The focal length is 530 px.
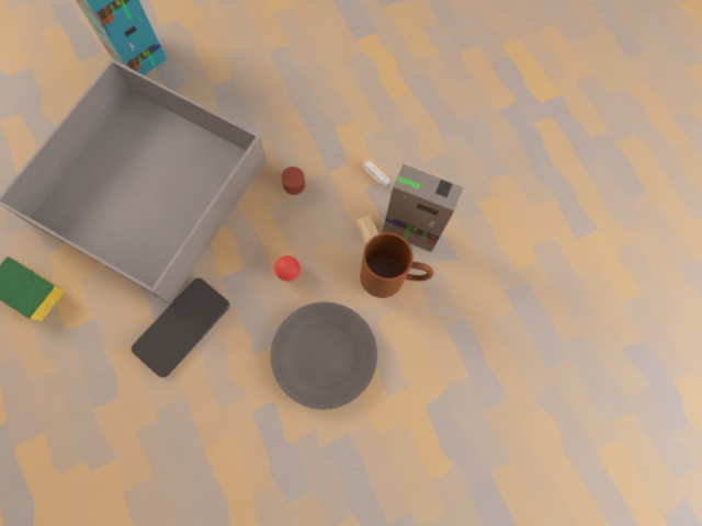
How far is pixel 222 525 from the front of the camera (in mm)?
727

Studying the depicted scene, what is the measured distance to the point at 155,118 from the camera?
2.952ft

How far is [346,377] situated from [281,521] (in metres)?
0.21

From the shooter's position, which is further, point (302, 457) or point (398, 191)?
point (302, 457)

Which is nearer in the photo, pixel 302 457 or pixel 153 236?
pixel 302 457

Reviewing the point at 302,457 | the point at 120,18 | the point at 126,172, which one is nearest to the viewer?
the point at 302,457

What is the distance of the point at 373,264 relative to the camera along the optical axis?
32.85 inches

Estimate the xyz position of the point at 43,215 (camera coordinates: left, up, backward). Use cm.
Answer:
(48.9, 7.6, -84.5)

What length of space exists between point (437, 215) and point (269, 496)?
0.45m

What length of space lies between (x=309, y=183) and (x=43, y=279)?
1.397 ft

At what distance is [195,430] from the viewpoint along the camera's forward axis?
2.498 ft

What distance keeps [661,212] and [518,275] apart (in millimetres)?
272

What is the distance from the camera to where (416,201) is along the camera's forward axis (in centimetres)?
69.8

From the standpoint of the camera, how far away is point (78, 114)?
83.1 cm

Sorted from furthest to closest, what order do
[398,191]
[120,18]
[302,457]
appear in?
1. [120,18]
2. [302,457]
3. [398,191]

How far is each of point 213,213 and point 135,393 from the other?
287mm

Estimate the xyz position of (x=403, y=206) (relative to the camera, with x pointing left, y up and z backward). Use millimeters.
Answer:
(-72, 78, -730)

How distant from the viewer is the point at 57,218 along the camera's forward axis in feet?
2.77

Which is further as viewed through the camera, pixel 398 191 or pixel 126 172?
pixel 126 172

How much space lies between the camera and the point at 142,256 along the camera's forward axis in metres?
0.83

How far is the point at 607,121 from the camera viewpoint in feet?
3.03

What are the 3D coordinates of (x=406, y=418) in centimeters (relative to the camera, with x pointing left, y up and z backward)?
(-8.1, -22.6, -77.3)

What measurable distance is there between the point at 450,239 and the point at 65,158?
0.63 metres
